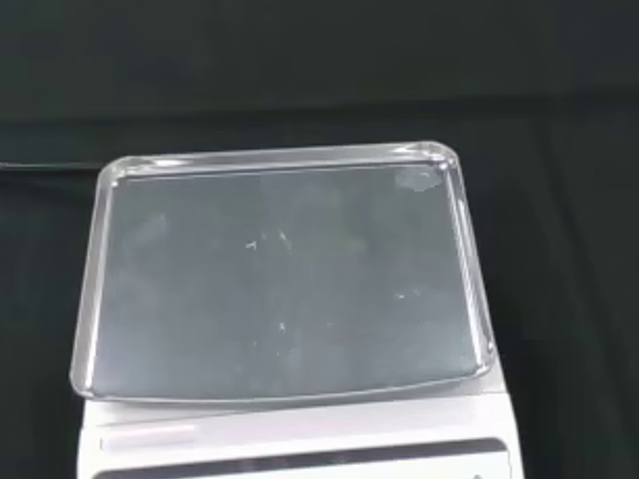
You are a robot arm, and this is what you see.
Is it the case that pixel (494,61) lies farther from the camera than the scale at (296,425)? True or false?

true

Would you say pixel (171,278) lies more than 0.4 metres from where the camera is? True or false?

true

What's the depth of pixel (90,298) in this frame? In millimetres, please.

584 millimetres.

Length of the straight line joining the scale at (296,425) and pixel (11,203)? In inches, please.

That's roughly 10.6 inches.

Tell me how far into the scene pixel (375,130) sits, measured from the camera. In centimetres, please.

The depth is 77.7 centimetres.

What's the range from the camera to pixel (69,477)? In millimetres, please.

602 millimetres from the camera.

